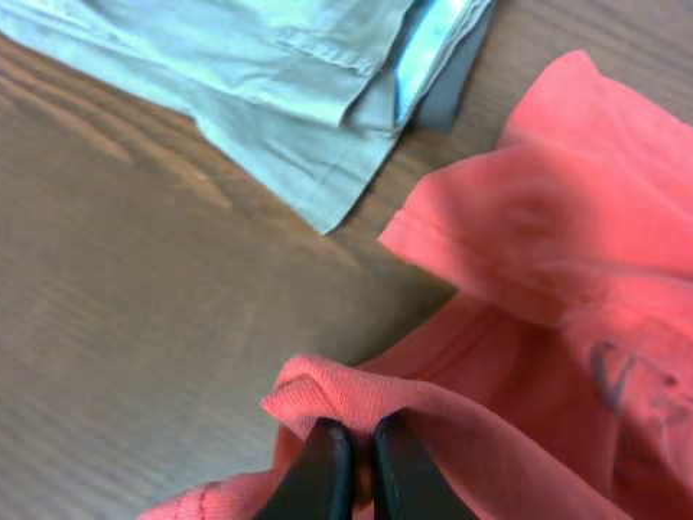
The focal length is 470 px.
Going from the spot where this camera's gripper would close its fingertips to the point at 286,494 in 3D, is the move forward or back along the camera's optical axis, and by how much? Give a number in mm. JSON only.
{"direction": "back", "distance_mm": 36}

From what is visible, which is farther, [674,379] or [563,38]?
[563,38]

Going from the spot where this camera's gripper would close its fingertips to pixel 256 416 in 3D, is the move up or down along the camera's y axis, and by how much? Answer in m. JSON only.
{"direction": "down", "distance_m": 0.033}

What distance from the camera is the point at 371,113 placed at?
20.2 cm

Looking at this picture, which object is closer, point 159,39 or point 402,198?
point 159,39

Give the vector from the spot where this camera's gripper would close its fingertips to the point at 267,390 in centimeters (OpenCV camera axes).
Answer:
(-3.7, 2.3, 11.0)

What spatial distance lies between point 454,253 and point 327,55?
4.12 inches

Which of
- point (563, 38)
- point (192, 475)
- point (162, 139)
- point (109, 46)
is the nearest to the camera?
point (192, 475)

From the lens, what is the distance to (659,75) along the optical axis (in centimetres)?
26.6

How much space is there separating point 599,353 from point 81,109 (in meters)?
0.286

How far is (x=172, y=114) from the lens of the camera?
25.4cm

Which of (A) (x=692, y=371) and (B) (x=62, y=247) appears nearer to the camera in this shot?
(A) (x=692, y=371)

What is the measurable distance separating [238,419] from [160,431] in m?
0.033

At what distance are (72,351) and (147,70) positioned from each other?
13.1 centimetres

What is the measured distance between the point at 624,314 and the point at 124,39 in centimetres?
25.3

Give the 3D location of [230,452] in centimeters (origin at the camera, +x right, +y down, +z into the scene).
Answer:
(-4.8, 8.0, 19.7)

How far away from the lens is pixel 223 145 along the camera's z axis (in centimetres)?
20.3

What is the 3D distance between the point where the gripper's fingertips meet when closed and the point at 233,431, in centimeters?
12.2

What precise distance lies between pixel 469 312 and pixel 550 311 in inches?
1.42

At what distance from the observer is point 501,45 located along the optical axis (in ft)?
0.892

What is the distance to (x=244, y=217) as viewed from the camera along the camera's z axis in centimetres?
23.3

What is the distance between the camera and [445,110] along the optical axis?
237mm

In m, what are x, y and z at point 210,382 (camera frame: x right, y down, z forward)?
(-0.059, 0.053, 0.206)

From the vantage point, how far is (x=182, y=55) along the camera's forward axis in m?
0.205

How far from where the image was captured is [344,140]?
223mm

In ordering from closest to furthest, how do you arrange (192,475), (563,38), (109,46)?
(192,475) → (109,46) → (563,38)

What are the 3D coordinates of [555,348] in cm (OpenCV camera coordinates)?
(9.4, 4.0, 20.7)
